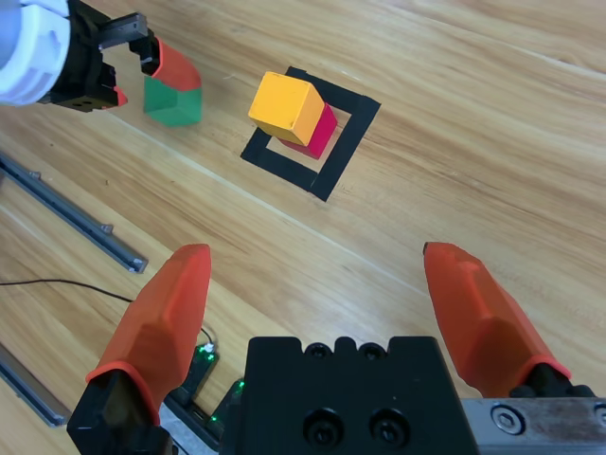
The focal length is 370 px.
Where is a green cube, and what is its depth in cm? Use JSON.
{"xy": [173, 108], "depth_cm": 35.7}
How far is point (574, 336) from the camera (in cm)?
27.4
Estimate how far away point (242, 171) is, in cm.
37.0
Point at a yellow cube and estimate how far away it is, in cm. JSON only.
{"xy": [287, 108], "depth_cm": 27.4}
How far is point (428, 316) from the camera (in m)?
0.306
